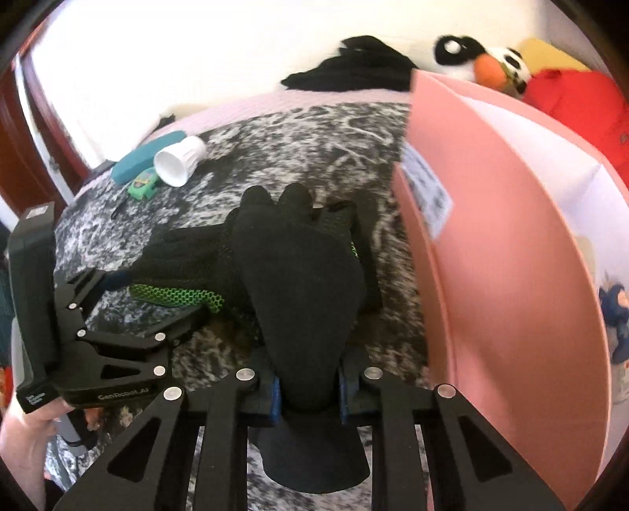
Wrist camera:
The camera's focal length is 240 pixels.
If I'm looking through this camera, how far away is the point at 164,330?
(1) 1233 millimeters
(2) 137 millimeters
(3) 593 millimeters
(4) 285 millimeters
2
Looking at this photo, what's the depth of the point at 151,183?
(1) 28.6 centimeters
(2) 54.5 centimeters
1
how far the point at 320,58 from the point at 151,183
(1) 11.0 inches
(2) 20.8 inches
2
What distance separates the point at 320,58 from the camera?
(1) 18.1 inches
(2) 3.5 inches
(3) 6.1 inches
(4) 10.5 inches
1
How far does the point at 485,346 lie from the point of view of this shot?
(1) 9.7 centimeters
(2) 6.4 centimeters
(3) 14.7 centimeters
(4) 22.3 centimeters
1
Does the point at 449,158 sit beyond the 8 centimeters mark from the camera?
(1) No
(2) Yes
2
